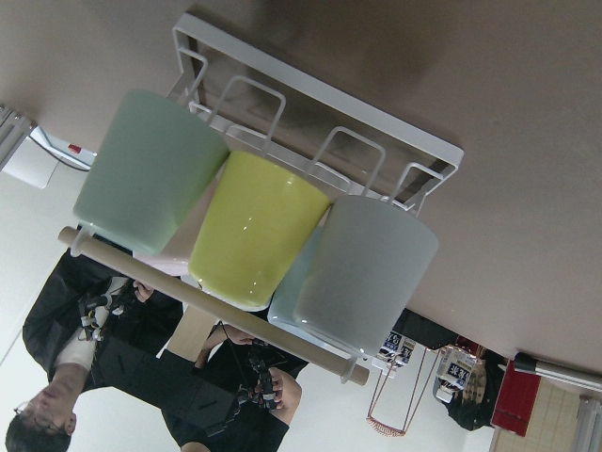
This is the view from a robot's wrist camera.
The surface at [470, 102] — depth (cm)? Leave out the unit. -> 25.9
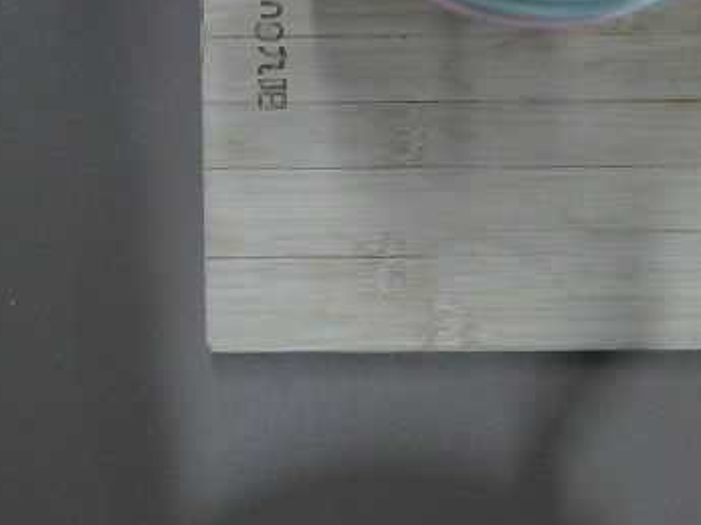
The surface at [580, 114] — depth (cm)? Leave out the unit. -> 32.8
